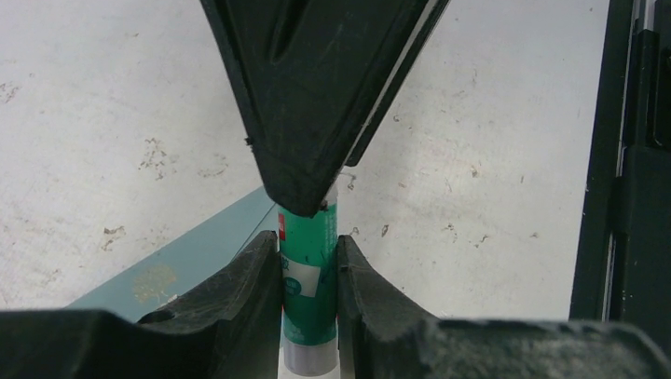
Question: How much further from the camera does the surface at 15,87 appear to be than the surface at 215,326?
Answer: 263 mm

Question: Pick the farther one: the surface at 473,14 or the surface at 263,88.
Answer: the surface at 473,14

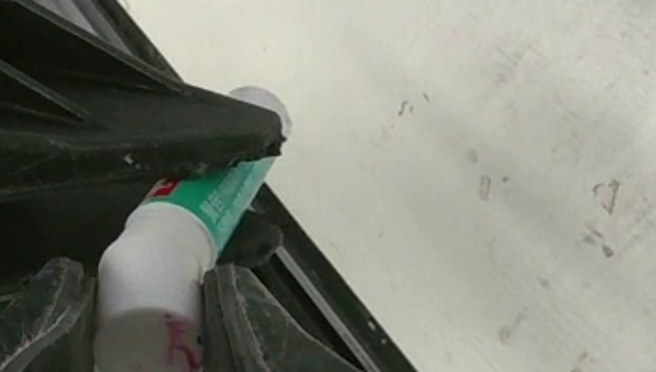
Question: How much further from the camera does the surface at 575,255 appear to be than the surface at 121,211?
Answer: 201 mm

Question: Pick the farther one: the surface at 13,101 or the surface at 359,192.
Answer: the surface at 359,192

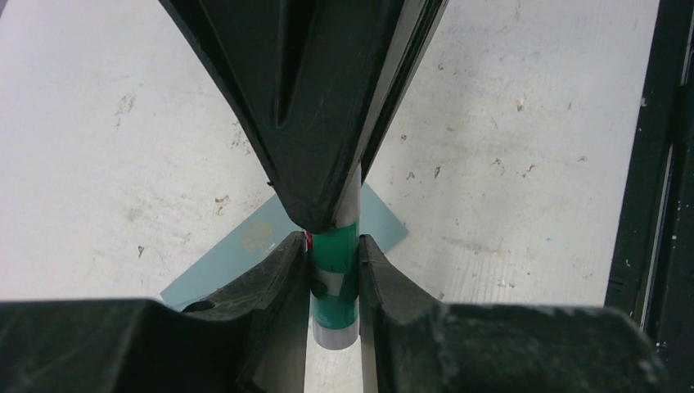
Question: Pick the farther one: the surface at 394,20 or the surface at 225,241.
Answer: the surface at 225,241

